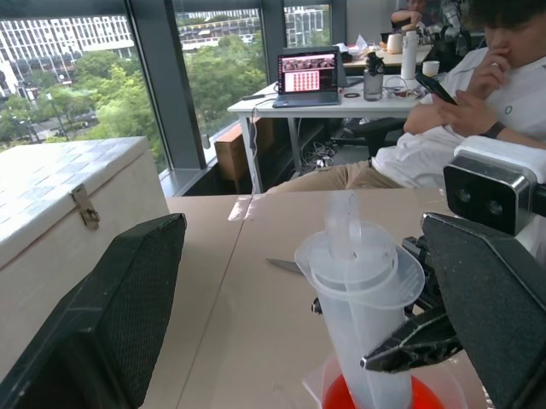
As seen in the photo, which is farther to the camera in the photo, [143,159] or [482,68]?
[482,68]

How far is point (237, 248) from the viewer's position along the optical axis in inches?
21.04

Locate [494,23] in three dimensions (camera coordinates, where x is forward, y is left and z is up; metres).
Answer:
(0.788, -0.521, 0.434)

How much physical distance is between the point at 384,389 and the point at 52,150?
50.6cm

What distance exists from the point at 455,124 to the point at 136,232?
92.2 centimetres

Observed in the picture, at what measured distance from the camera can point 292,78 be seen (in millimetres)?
1662

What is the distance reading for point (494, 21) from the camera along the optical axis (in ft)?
2.574

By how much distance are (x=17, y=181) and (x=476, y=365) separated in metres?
0.456

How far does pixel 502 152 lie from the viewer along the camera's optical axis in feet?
0.574

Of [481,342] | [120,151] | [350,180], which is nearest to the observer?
[481,342]

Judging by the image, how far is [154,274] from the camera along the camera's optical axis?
2.99 inches

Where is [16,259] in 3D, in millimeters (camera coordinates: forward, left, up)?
(300, 232, -48)

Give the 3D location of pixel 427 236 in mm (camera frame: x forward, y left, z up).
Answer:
(102, -47, -9)

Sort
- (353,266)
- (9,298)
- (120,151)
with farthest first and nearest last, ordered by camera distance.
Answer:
1. (120,151)
2. (9,298)
3. (353,266)

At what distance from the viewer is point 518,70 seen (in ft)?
2.709

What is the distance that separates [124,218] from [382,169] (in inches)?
30.91

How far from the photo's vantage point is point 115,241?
0.253 feet

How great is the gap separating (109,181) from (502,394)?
43.3 cm

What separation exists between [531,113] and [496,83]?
0.108 meters

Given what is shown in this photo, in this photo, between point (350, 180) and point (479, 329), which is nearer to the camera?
point (479, 329)

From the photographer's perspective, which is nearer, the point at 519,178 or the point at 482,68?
the point at 519,178

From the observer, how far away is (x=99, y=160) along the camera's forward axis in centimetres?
41.4

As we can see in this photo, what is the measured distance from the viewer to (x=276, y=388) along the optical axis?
0.330 m
